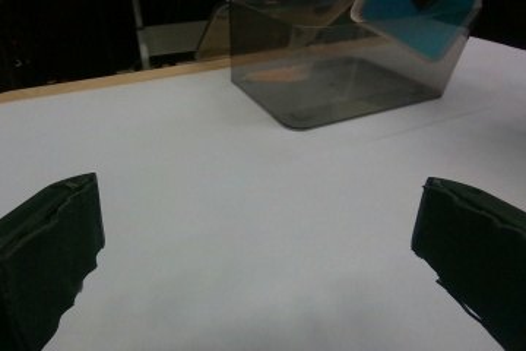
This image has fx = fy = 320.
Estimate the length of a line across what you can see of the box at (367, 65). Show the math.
Real span ≈ 25.3 cm
Edge pixels: (231, 65), (455, 65)
Span in pixels = 455 - 231 = 224 px
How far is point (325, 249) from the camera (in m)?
0.202
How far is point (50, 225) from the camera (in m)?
0.066
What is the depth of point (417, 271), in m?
0.189
